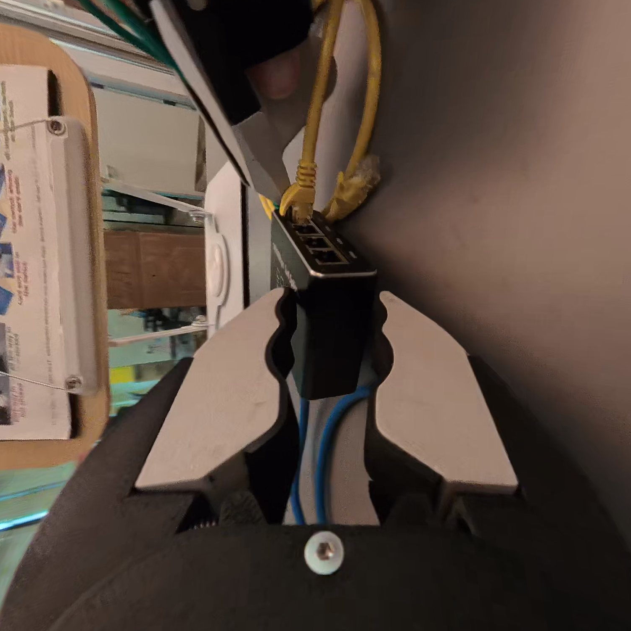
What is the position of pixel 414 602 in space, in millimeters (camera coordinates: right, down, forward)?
(13, 38, 44)

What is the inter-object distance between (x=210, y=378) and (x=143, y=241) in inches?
105.20

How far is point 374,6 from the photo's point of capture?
15.5 cm

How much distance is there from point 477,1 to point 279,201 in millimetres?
108

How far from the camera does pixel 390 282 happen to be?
6.09 inches

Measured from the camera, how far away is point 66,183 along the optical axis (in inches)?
10.22

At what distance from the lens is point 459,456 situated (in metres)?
0.065

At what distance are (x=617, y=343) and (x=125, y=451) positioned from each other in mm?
117

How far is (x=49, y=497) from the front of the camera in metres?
4.777

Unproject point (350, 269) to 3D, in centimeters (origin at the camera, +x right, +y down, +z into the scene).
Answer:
(1.4, -1.7, 12.6)

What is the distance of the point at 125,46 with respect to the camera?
3.748 metres

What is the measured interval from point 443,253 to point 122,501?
0.120 metres

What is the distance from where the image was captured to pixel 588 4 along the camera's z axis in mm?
83

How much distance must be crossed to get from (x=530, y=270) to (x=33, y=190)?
1.082ft

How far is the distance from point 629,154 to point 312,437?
20.8 centimetres

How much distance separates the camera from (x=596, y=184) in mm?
84

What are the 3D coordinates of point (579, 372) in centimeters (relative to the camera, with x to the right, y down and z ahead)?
(7.3, 1.6, 8.9)

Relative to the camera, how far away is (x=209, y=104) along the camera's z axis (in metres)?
0.141
